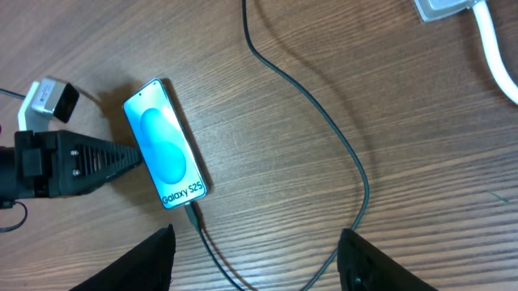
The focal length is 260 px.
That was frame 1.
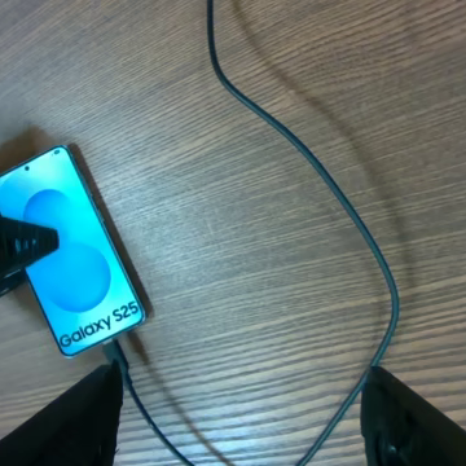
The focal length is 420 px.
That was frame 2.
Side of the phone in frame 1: left.
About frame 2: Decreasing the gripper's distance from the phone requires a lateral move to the left.
